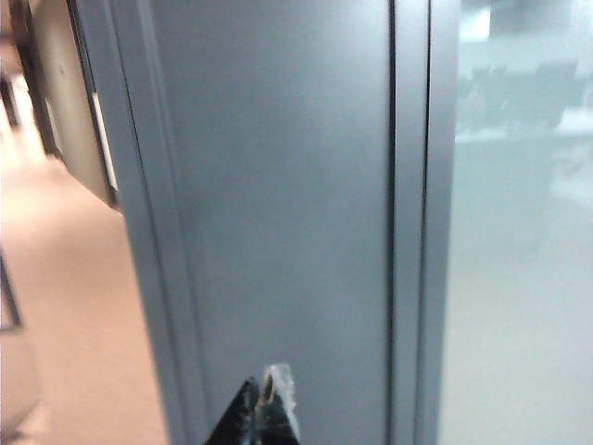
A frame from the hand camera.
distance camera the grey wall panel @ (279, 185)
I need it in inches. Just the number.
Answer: 15.6
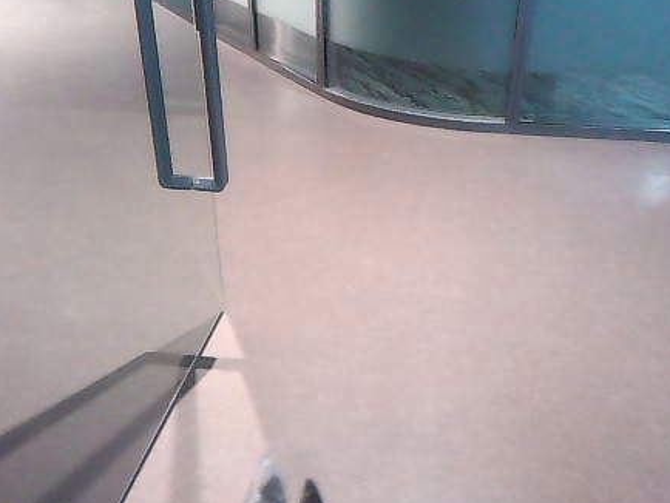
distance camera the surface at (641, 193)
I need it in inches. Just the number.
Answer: 92.6
